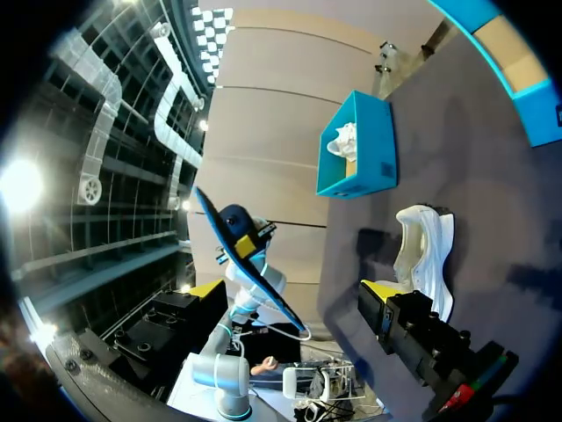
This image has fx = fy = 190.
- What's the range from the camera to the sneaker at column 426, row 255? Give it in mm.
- I'd say 249 millimeters.
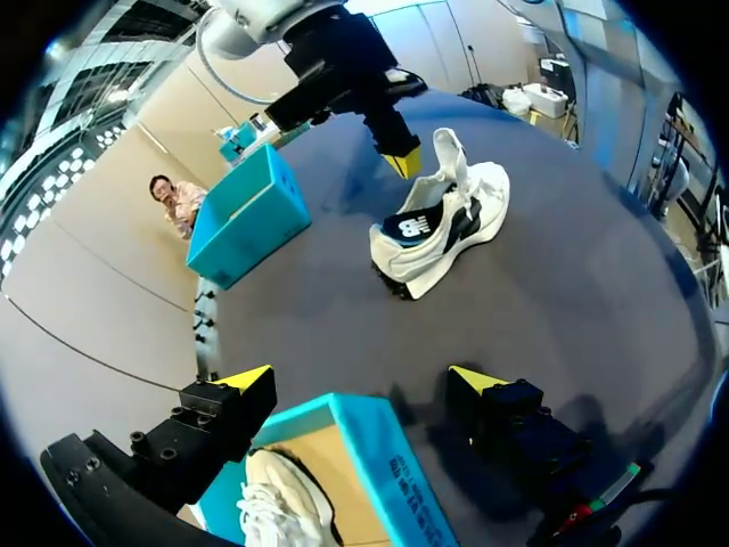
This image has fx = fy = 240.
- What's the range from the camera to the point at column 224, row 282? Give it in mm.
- I'd say 554 millimeters.
